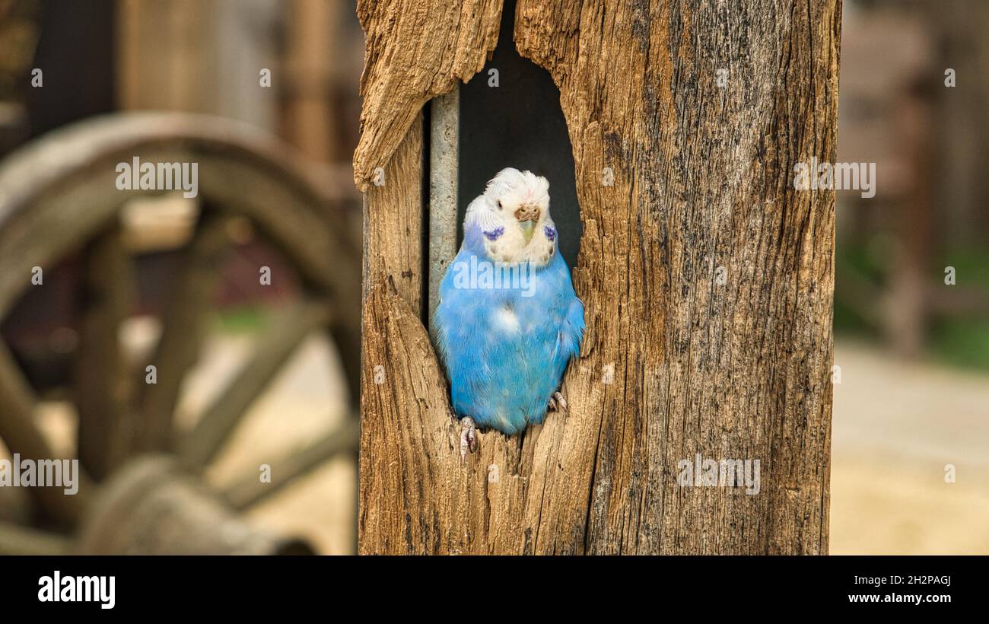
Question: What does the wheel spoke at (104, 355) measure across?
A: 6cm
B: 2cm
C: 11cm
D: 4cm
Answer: A

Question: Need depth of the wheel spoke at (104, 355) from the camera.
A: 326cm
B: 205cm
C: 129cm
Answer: B

